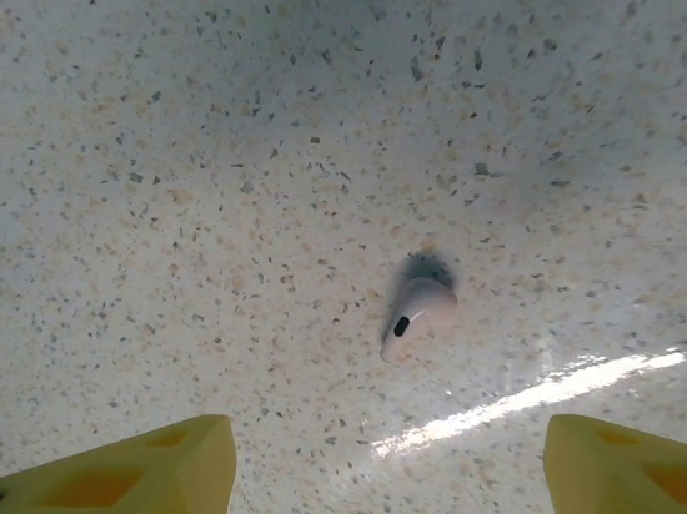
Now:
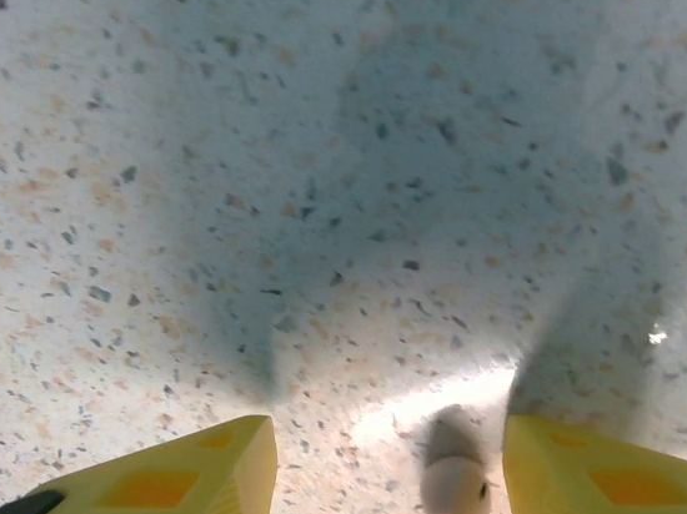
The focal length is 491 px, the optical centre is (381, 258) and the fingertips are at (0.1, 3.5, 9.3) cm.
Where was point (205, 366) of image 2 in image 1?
[198, 223]
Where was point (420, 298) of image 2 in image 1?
[321, 162]
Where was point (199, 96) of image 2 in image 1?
[196, 47]
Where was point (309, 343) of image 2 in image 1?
[260, 199]
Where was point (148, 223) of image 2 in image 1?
[166, 127]
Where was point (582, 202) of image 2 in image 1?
[402, 93]
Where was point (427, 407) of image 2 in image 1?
[333, 238]
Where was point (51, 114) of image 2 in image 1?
[114, 62]
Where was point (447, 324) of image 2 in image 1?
[338, 178]
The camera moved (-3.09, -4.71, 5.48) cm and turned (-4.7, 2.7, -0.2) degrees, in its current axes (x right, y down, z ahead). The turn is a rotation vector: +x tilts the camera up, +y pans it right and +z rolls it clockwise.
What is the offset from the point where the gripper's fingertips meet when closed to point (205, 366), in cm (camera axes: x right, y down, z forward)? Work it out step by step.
Match in image 1: (198, 223)
Lens distortion: small
Without the rotation = (198, 223) rotated by (4.7, -2.7, 0.2) degrees = (169, 180)
Disparity in y = 180 − 366 = -186 px
Pixels from centre = 180 − 258 = -78 px
Depth = (focal length × move down − pixels from centre × move ahead) ÷ disparity = (491 × (-4.71) − (-78) × 5.48) ÷ (-186) = (-2312.61 − (-427.44)) ÷ (-186) = -1885.17 ÷ (-186) = 10.1 cm
Right of the camera = (x − centre x) × depth ÷ focal length = (205 − 381) × 10.1 ÷ 491 = -3.6 cm
Down from the camera = (y − centre y) × depth ÷ focal length = (366 − 258) × 10.1 ÷ 491 = 2.2 cm
Offset = (right, down, depth) − fingertips = (-3.6, 2.2, 10.1) − (0.1, 3.5, 9.3) = (-3.7, -1.3, 0.8) cm
Between the fingers? maybe
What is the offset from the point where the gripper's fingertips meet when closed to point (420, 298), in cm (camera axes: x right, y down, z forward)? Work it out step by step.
Match in image 1: (321, 162)
Lens distortion: small
Without the rotation = (321, 162) rotated by (4.7, -2.7, 0.2) degrees = (296, 118)
Disparity in y = 118 − 298 = -180 px
Pixels from centre = 118 − 258 = -140 px
Depth = (focal length × move down − pixels from centre × move ahead) ÷ disparity = (491 × (-4.71) − (-140) × 5.48) ÷ (-180) = (-2312.61 − (-767.2)) ÷ (-180) = -1545.41 ÷ (-180) = 8.6 cm
Right of the camera = (x − centre x) × depth ÷ focal length = (420 − 381) × 8.6 ÷ 491 = 0.7 cm
Down from the camera = (y − centre y) × depth ÷ focal length = (298 − 258) × 8.6 ÷ 491 = 0.7 cm
Offset = (right, down, depth) − fingertips = (0.7, 0.7, 8.6) − (0.1, 3.5, 9.3) = (0.6, -2.8, -0.7) cm
Between the fingers? no
